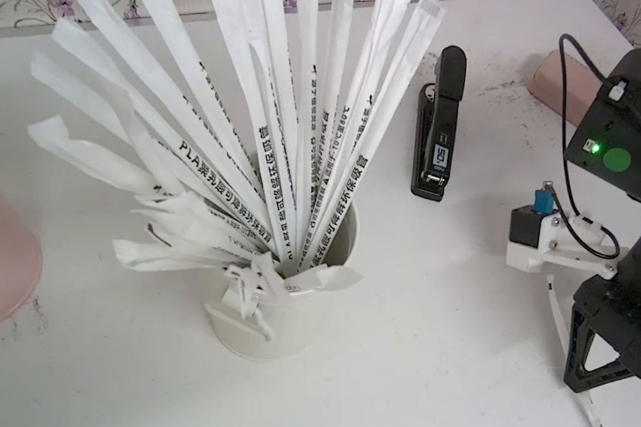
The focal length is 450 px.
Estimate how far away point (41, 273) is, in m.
0.324
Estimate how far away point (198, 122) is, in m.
0.224
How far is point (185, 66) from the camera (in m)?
0.214
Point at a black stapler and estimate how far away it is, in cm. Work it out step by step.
Location: (440, 96)
Edges: (425, 198), (448, 46)
Size in pixels = sqrt((448 - 425)**2 + (198 - 46)**2) = 154 px
Physical size ~ 15.0 cm
Depth = focal length * physical size / size in pixels = 450 * 15.0 / 154 = 43.8 cm
